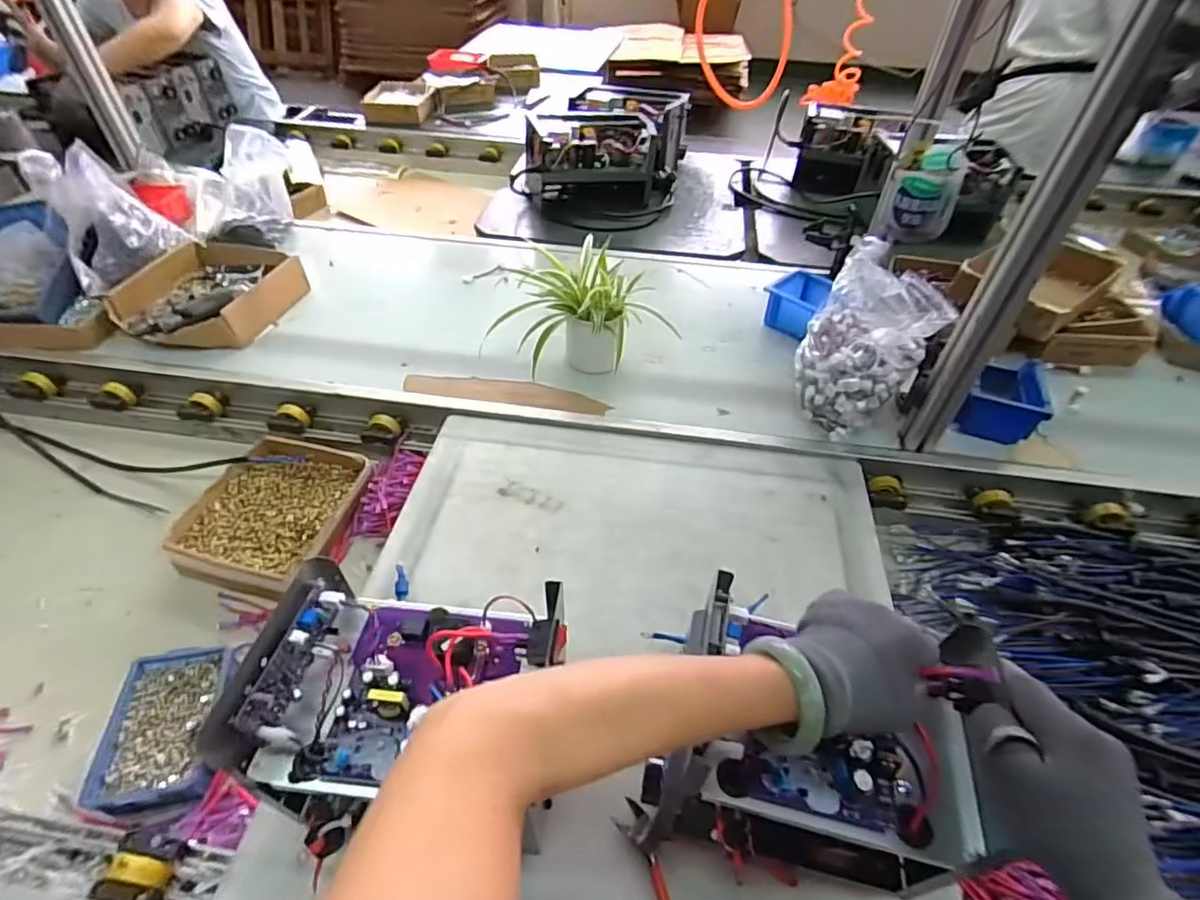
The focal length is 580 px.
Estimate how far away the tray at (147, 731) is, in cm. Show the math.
Endpoints: (176, 650), (137, 814)
True span ≈ 17.5 cm
Span in pixels = √((176 − 137)² + (814 − 650)²) = 169 px
Distance from the camera = focal length × true span / span in pixels = 580 × 17.5 / 169 = 60.1 cm
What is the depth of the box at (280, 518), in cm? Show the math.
Endpoints: (207, 582), (340, 450)
True span ≈ 25.9 cm
Span in pixels = √((340 − 207)² + (582 − 450)²) = 187 px
Distance from the camera = focal length × true span / span in pixels = 580 × 25.9 / 187 = 80.3 cm
